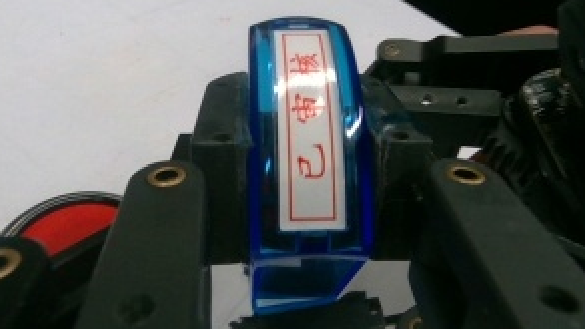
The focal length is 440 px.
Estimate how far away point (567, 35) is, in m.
0.100
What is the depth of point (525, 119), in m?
0.123
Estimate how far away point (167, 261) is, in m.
0.059
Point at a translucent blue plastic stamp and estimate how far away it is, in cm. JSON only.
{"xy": [309, 155], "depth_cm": 8.9}
